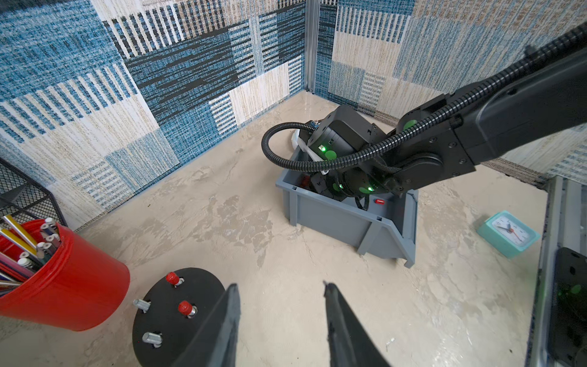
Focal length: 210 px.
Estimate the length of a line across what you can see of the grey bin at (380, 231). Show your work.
True size ≈ 23.1 cm
Edges: (284, 208), (415, 229)
Apparent size = √((415 − 284)² + (229 − 208)²) = 133 px
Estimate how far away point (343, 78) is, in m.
0.72
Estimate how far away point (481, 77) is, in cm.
47.6
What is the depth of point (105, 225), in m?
0.46
